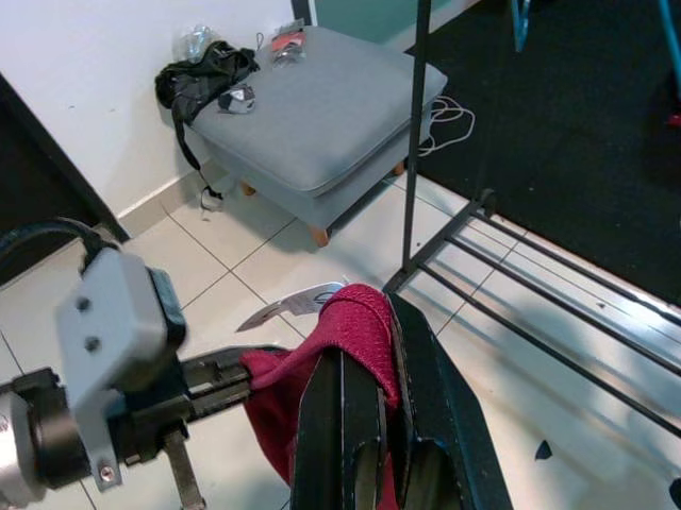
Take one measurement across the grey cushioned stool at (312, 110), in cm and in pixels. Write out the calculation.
Physical size ≈ 50.0 cm
Opposite edges: (256, 57), (383, 177)
Size in pixels = sqrt((383 - 256)^2 + (177 - 57)^2) = 175 px
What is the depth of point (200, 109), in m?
1.11
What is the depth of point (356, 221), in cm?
130.7
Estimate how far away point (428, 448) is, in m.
0.07
